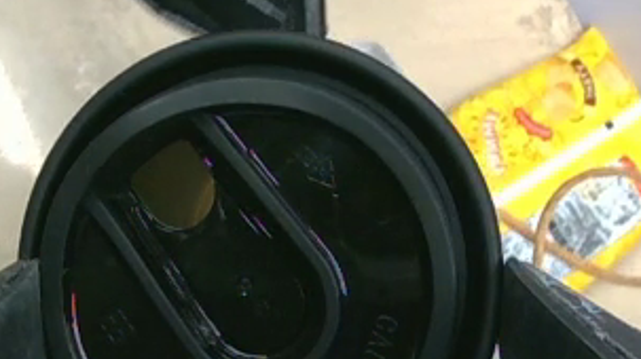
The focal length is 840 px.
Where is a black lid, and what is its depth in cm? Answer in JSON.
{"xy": [259, 231], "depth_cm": 13.8}
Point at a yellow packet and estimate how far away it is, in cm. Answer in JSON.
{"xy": [570, 115], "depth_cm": 64.6}
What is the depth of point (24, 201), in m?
0.54
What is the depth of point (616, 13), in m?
0.68
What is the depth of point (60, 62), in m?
0.57
